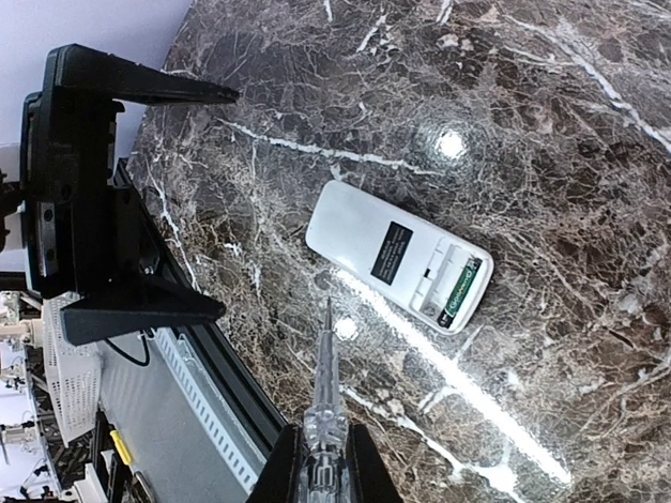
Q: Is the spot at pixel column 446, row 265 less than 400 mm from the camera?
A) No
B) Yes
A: B)
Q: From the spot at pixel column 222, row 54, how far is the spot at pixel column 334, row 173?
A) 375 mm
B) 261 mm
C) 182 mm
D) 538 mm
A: B)
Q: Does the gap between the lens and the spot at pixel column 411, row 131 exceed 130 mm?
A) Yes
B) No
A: A)
